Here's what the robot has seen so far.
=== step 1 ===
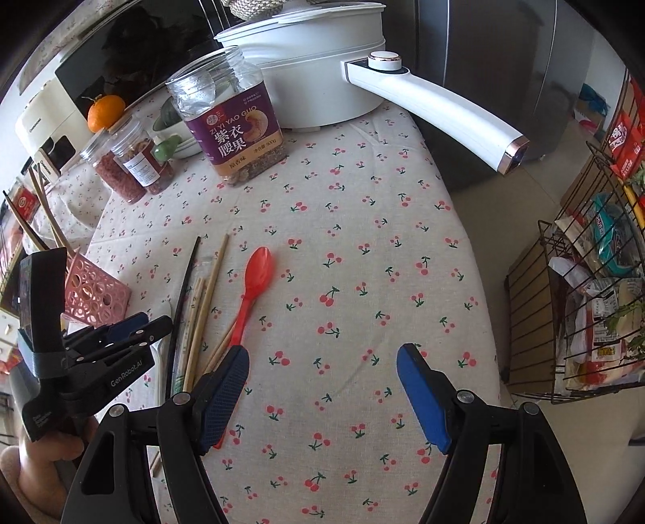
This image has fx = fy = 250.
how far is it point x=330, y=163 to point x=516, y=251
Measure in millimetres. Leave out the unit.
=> 550
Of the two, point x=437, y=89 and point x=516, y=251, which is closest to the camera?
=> point x=437, y=89
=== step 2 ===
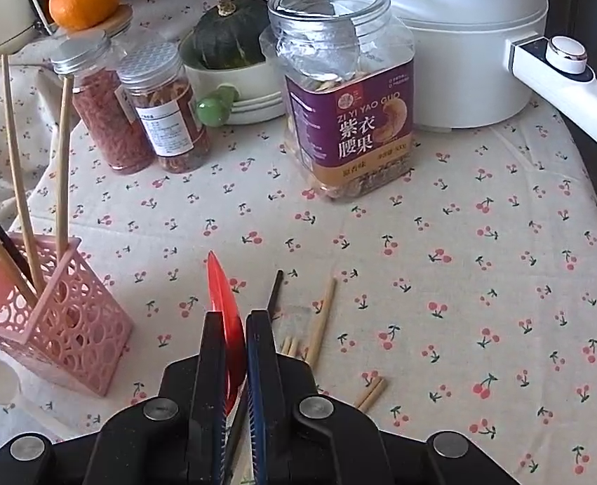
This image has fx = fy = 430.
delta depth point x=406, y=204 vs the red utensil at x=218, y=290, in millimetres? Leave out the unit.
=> 222
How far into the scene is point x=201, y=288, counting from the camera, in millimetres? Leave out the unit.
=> 328
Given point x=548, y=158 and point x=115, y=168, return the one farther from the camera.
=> point x=115, y=168
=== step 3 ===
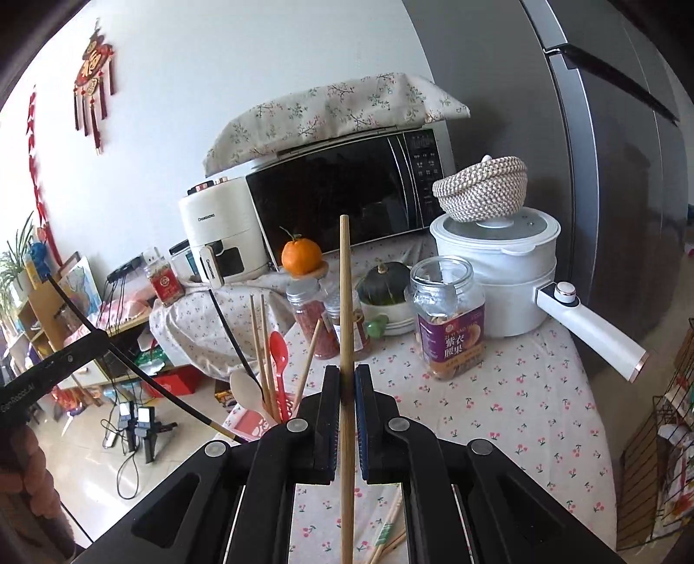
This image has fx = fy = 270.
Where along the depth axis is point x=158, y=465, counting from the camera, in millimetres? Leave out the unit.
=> 655
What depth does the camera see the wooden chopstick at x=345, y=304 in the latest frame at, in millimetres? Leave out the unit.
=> 152
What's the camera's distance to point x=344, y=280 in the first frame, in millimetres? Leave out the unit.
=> 212
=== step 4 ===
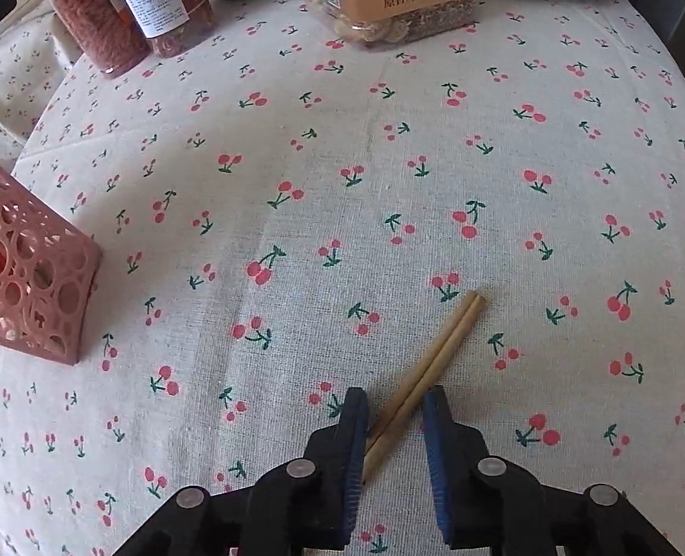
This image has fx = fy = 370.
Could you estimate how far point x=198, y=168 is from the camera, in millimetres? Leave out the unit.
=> 178
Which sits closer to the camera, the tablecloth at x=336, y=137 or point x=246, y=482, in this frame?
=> point x=246, y=482
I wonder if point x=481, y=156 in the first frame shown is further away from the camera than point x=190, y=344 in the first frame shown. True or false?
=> false
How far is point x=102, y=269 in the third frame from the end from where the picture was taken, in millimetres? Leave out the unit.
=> 349
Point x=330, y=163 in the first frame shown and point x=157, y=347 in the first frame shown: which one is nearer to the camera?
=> point x=157, y=347 in the first frame shown
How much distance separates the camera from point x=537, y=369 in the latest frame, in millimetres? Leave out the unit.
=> 118
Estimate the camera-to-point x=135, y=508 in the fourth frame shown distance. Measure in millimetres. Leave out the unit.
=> 122
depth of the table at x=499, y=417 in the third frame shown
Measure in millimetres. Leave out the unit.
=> 294
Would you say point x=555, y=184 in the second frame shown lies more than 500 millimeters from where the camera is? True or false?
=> false
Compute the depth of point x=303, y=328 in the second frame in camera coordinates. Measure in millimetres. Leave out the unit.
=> 298
